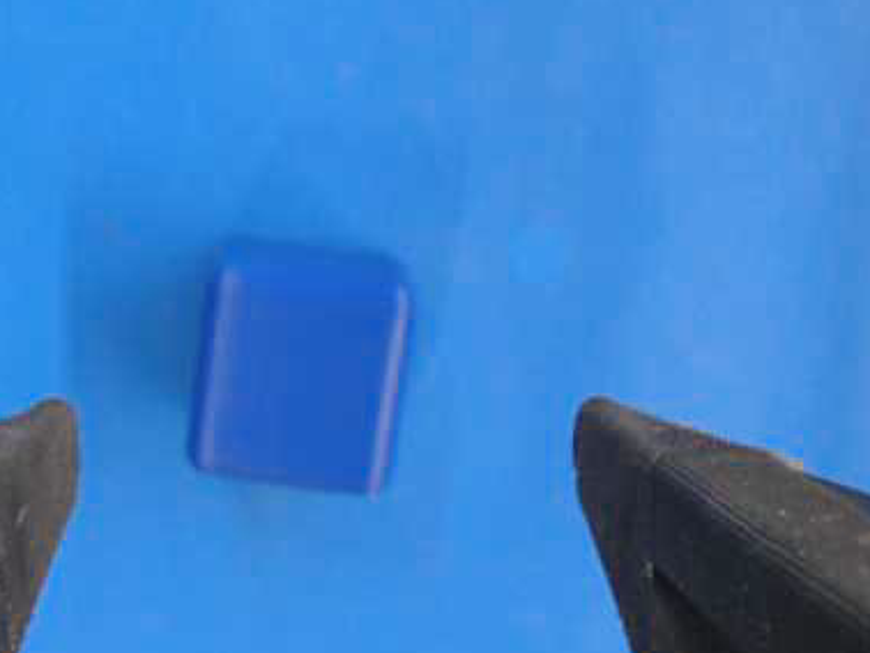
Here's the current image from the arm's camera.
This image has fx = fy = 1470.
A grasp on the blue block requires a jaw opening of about 0.038 m.
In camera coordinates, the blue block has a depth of 0.276 m.
